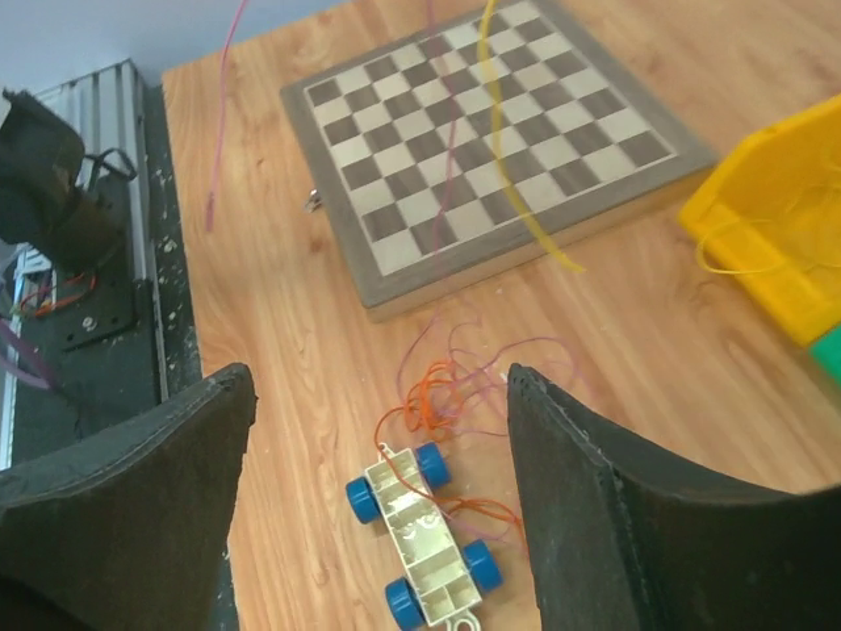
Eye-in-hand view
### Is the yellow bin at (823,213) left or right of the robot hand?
right

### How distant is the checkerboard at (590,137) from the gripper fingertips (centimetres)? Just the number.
37.9

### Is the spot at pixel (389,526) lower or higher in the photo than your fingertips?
lower

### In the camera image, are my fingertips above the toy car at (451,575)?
yes

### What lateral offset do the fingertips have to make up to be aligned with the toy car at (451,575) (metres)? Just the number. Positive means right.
0.036

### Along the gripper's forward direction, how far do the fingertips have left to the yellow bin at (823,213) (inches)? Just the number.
9.1

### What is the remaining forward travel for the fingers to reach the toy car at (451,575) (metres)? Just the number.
0.006

